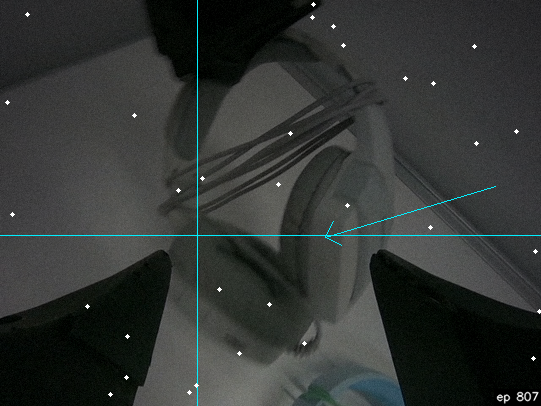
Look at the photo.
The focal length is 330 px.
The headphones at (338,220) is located 5 cm from the end effector's fingertips.
